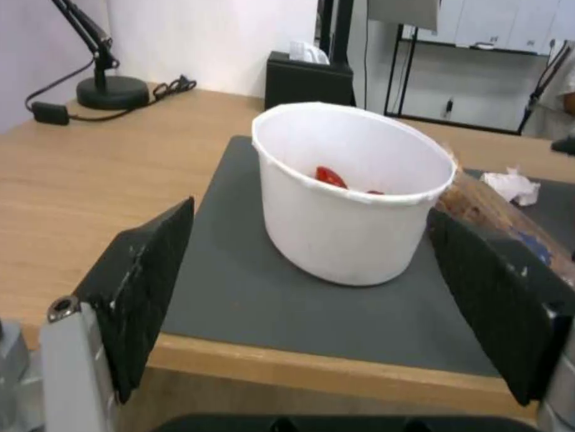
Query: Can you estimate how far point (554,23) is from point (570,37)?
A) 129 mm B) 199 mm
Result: B
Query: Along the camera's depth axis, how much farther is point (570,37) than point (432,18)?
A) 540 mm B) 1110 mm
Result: B
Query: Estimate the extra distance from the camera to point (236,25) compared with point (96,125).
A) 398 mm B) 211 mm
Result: B
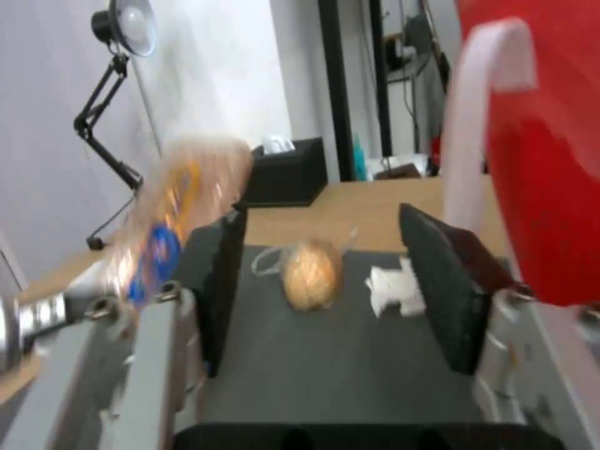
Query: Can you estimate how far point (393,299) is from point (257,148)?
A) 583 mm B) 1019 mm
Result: A
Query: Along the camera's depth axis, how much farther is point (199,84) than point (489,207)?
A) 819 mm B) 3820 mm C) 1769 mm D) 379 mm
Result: D
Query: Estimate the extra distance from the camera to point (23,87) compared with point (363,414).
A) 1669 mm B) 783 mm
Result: B
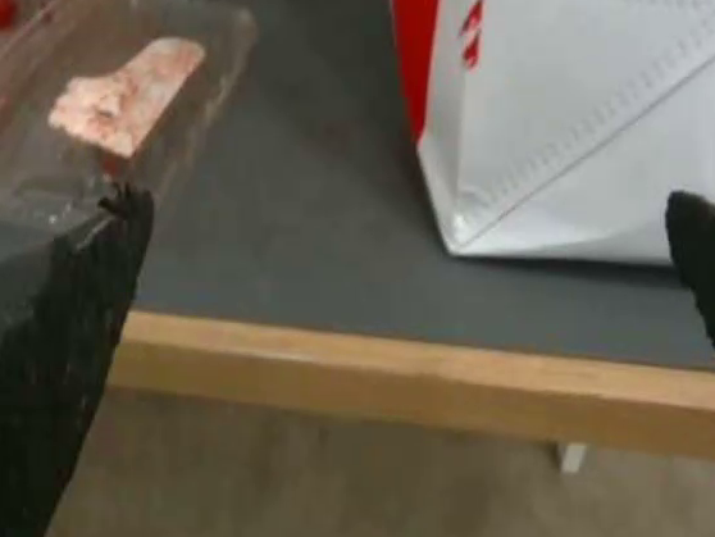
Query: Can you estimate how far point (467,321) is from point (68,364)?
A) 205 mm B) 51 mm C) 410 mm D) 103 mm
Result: A
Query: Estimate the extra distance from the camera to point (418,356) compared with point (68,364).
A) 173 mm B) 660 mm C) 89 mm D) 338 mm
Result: A
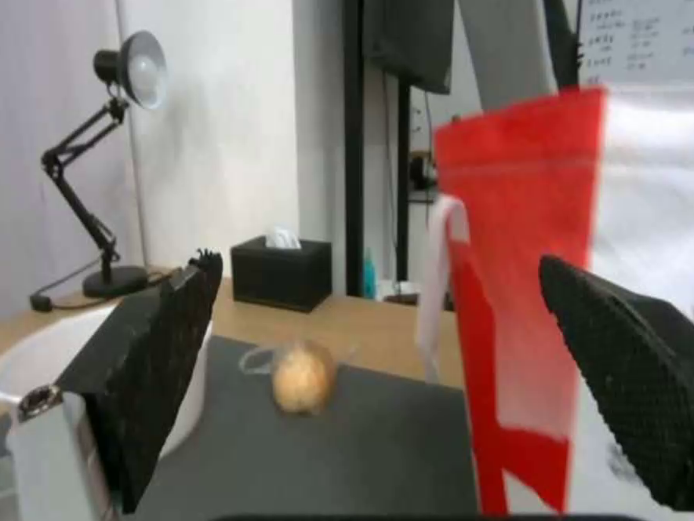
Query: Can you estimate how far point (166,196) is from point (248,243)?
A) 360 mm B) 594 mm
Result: A
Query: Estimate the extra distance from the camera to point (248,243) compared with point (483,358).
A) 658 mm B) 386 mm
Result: A
